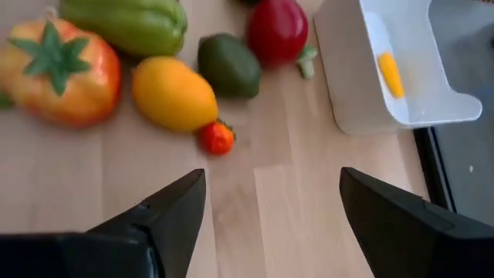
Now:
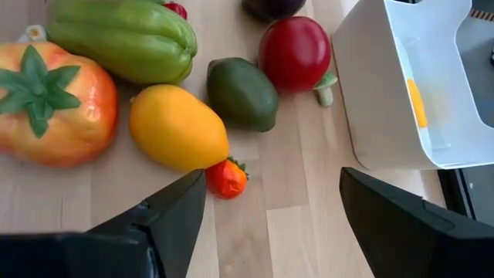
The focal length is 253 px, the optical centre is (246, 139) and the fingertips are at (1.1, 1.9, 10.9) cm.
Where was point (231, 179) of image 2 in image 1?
[220, 137]
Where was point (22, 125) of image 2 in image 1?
[45, 85]
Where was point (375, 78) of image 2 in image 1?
[350, 49]
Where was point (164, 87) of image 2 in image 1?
[160, 58]
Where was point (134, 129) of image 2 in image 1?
[136, 93]
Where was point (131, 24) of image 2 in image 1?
[130, 2]
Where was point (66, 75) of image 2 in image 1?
[78, 45]
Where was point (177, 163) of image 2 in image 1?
[173, 123]
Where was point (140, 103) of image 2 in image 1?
[140, 72]
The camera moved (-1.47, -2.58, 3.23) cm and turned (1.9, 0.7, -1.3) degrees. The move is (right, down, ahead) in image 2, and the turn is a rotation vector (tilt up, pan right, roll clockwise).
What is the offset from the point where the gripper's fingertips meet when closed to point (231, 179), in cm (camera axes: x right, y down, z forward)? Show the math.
Same point in image 1: (220, 137)
Lens distortion: small
Corrected for the turn = (220, 137) rotated by (-1.9, -0.7, 1.3) degrees = (217, 145)
Parallax in y = 145 − 179 = -34 px
Pixels from centre = 145 − 139 = 6 px
Depth = (focal length × move down − pixels from centre × move ahead) / parallax = (253 × (-2.58) − 6 × 3.23) / (-34) = (-652.74 − 19.38) / (-34) = -672.12 / (-34) = 19.8 cm
Right of the camera = (x − centre x) × depth / focal length = (231 − 246) × 19.8 / 253 = -1.2 cm
Down from the camera = (y − centre y) × depth / focal length = (179 − 139) × 19.8 / 253 = 3.1 cm
Offset = (right, down, depth) − fingertips = (-1.2, 3.1, 19.8) − (1.1, 1.9, 10.9) = (-2.3, 1.2, 8.9) cm
Is that point where the fingertips would close? no
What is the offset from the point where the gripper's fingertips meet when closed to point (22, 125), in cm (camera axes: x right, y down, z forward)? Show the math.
Same point in image 1: (45, 85)
Lens distortion: small
Corrected for the turn = (45, 85) rotated by (-1.9, -0.7, 1.3) degrees = (43, 89)
Parallax in y = 89 − 125 = -36 px
Pixels from centre = 89 − 139 = -50 px
Depth = (focal length × move down − pixels from centre × move ahead) / parallax = (253 × (-2.58) − (-50) × 3.23) / (-36) = (-652.74 − (-161.5)) / (-36) = -491.24 / (-36) = 13.6 cm
Right of the camera ≈ -12.2 cm
Down from the camera ≈ -0.8 cm
Offset = (right, down, depth) − fingertips = (-12.2, -0.8, 13.6) − (1.1, 1.9, 10.9) = (-13.3, -2.7, 2.7) cm
Is that point where the fingertips would close? no
